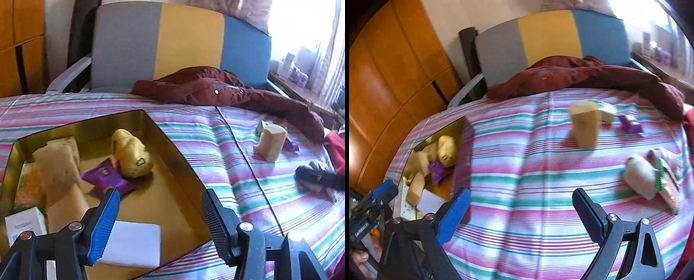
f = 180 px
What's the additional depth of the striped bedspread @ 236,173 compared with the yellow plush @ 132,157? (Unit: centimetres) No need to be exact. Number only. 8
What's the additional depth of point 61,119 compared with the small white box @ 23,225? (Unit: centimetres) No need to be exact. Number only. 25
What's the additional depth of point 54,158 compared with point 220,213? (Unit: centimetres) No need to be exact. Number only. 12
What's the additional depth of point 179,177 compared with the purple packet @ 106,178? (Unit: centimetres) No need to be exact. Number only. 4
What's the additional depth of point 169,108 compared with point 71,263? (Unit: centimetres) No need to be exact. Number only. 42
